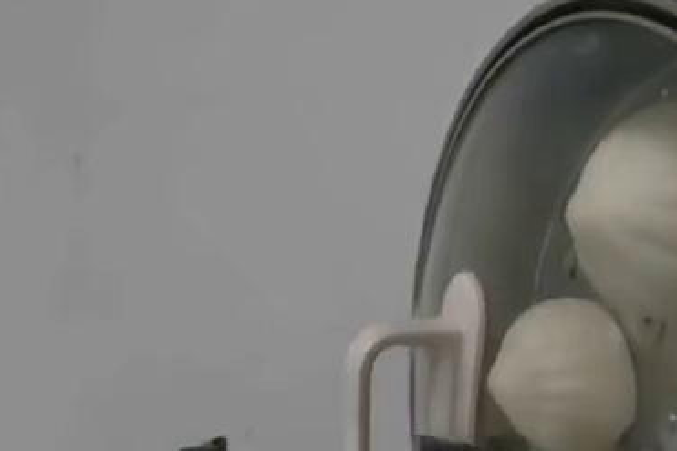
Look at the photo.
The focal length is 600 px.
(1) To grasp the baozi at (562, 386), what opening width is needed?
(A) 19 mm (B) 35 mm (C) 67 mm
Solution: (C) 67 mm
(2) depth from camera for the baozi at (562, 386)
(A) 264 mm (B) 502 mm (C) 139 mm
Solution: (A) 264 mm
